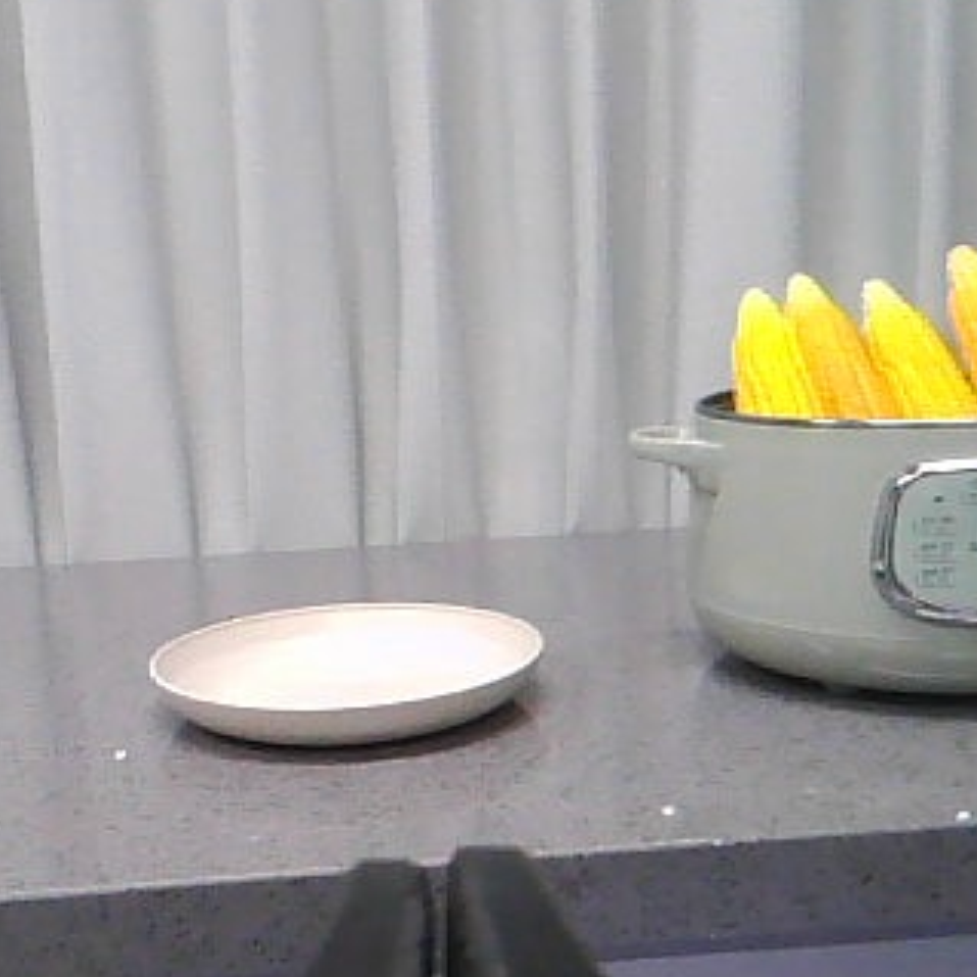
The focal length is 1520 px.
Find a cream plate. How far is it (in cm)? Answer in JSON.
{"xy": [347, 666], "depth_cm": 78.7}
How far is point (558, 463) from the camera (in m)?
1.17
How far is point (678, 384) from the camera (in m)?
1.16
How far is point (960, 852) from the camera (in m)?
0.57
